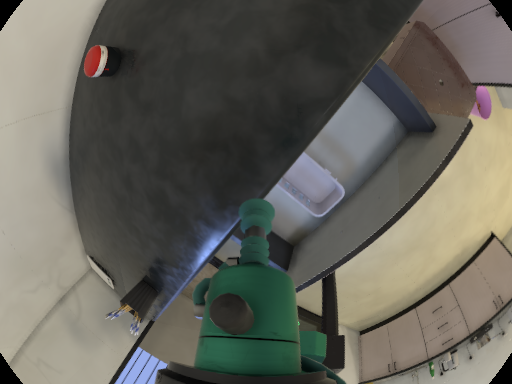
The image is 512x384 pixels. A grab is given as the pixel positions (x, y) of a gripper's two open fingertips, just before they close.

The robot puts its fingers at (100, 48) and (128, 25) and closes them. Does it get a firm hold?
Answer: No

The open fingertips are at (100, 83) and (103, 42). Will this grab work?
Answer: Yes

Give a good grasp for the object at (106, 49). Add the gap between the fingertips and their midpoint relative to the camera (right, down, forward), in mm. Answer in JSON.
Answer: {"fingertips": [[98, 82], [108, 40]], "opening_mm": 83, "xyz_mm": [-280, -239, 185]}

